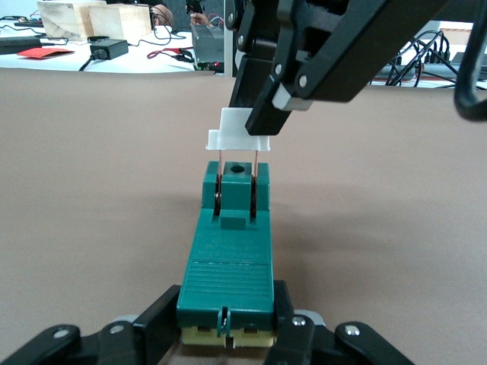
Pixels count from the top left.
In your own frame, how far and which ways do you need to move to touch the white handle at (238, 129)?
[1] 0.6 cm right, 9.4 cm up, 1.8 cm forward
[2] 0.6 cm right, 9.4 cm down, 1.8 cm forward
[1]
